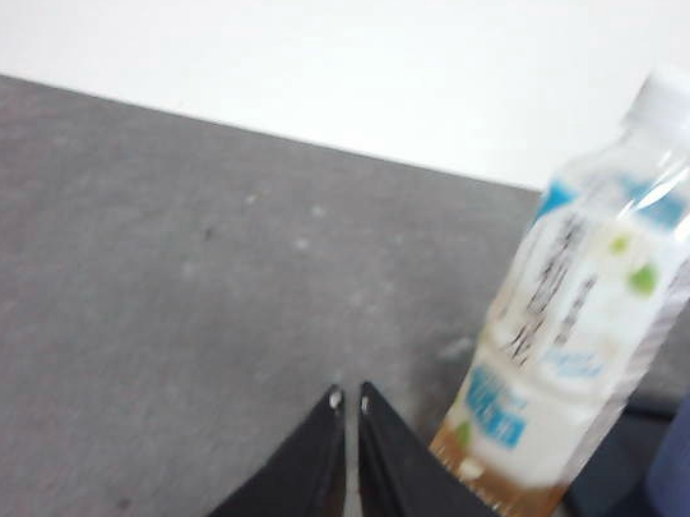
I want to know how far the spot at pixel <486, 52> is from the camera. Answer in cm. Maybe 68.8 centimeters.
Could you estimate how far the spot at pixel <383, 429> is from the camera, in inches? The camera is 3.9 inches from the spot at pixel <383, 429>.
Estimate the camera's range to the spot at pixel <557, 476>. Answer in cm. 23.7 centimeters or so.
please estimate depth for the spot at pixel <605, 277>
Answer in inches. Depth: 7.8 inches.
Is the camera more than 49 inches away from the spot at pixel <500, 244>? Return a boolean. false
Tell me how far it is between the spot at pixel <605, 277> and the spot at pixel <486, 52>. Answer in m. That's roughly 0.557 meters.
